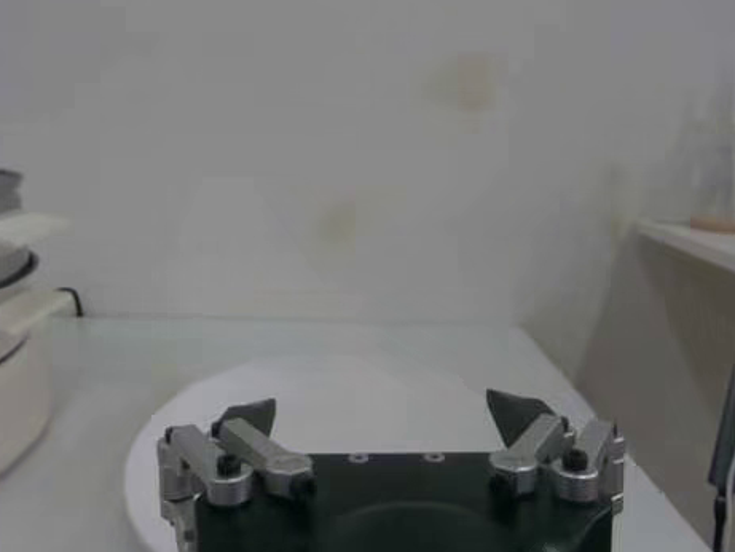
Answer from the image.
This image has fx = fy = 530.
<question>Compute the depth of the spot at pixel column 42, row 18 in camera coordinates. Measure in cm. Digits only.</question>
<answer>63.4</answer>
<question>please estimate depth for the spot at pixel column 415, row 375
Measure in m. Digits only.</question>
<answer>0.574</answer>
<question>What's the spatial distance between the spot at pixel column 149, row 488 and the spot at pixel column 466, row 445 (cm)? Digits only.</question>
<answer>25.3</answer>
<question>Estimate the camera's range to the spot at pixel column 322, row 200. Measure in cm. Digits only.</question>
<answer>69.1</answer>
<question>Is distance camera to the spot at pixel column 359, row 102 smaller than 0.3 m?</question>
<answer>No.</answer>
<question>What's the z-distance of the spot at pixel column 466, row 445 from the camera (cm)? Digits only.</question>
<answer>44.9</answer>
